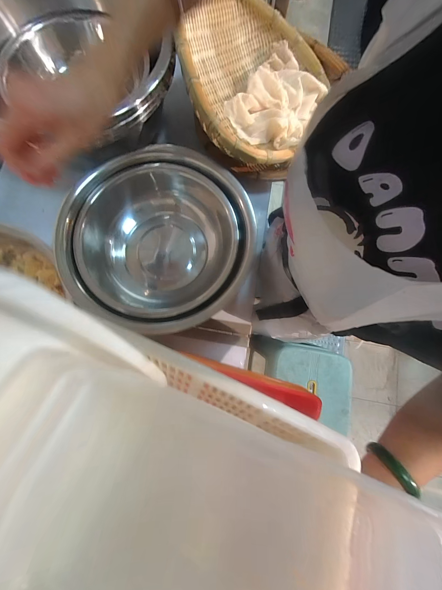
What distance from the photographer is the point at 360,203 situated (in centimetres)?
18.7

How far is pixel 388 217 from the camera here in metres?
0.17

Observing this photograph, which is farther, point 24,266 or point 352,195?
point 24,266

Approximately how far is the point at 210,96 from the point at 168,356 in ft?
1.82

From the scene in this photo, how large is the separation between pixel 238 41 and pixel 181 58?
21.0 centimetres

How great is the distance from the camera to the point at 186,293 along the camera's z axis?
474 millimetres

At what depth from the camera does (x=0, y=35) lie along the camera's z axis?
43.8 centimetres

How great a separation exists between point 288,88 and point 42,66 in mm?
523

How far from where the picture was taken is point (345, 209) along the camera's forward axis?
7.72 inches

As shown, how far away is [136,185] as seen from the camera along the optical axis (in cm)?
46.4

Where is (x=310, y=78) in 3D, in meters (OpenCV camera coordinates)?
(0.197, -0.477, 0.507)

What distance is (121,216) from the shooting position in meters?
0.48

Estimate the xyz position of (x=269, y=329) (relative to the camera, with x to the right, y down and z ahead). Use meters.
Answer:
(0.134, 0.093, 0.630)

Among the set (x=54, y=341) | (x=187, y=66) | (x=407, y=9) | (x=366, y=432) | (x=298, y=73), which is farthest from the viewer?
(x=366, y=432)

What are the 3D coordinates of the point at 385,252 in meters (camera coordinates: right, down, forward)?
(0.130, -0.034, 0.182)

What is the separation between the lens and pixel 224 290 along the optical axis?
41.7cm

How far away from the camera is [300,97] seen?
0.52 m

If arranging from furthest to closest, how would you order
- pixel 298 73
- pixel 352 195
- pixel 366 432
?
pixel 366 432 > pixel 298 73 > pixel 352 195

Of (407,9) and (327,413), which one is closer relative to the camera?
(407,9)

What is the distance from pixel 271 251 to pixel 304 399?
247mm

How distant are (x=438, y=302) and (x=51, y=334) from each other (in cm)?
34.0

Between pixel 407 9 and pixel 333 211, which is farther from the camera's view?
pixel 333 211

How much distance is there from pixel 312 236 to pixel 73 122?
0.24 meters
